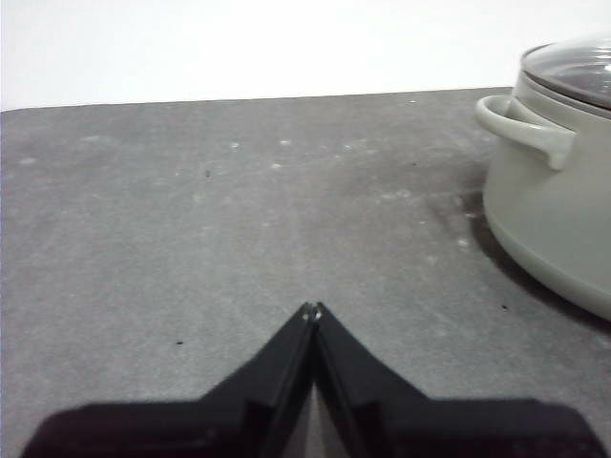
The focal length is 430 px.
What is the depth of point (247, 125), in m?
0.609
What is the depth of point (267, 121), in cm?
62.5
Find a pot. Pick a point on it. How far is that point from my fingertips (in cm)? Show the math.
Where the fingertips would meet: pixel (312, 317), depth ≈ 13.3 cm
Pot: pixel (554, 210), depth ≈ 26.7 cm
Ahead = object depth − fingertip depth = 26.7 − 13.3 = 13.4 cm
Right of the fingertips ≈ 14.8 cm
Down from the fingertips ≈ -3.9 cm
Total distance = √(ahead² + right² + down²) = √(13.4² + 14.8² + (-3.9)²) = 20.3 cm
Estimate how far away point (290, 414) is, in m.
0.092
